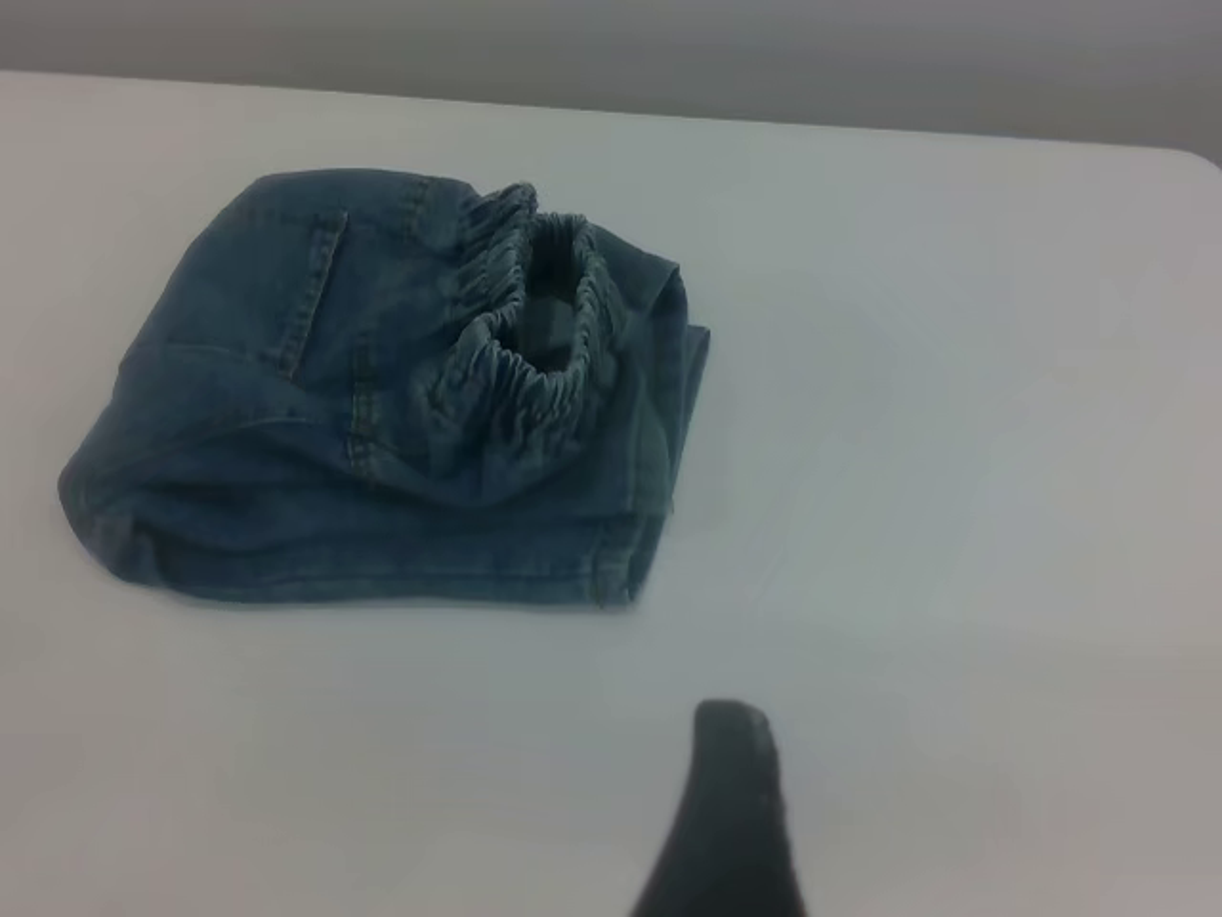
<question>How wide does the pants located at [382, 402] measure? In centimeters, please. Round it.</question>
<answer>approx. 28cm</answer>
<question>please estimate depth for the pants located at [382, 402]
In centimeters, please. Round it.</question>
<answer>approx. 52cm</answer>
